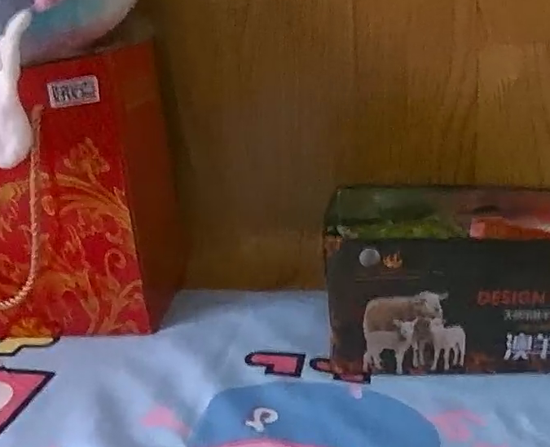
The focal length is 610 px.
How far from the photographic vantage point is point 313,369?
342 mm

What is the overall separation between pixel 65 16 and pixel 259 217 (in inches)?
8.61

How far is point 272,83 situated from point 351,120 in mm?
63

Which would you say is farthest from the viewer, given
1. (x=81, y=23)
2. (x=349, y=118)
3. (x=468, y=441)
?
(x=349, y=118)

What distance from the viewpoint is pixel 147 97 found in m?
0.405

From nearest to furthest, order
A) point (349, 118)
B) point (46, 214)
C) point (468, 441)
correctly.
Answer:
point (468, 441) → point (46, 214) → point (349, 118)

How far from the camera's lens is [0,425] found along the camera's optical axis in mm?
307

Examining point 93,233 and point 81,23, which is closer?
point 81,23

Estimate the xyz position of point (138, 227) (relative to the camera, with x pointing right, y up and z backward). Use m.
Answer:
(-0.087, -0.001, -0.382)

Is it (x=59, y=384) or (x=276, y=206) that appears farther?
(x=276, y=206)

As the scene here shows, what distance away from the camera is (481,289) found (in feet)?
1.007

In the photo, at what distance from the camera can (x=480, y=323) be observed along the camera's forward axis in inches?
12.28

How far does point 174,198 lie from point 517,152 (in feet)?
0.852

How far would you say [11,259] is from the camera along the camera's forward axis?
390mm

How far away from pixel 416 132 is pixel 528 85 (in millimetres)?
90

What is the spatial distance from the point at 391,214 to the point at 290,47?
140mm

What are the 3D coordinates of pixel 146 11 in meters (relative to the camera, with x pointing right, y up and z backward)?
(-0.096, 0.163, -0.433)

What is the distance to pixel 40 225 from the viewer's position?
1.243ft

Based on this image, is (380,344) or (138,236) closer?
(380,344)

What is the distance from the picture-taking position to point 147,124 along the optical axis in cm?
40.3

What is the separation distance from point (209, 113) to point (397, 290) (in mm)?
216

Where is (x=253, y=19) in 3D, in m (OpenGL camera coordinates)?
(-0.016, 0.149, -0.424)

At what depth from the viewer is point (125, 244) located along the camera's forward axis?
1.250ft
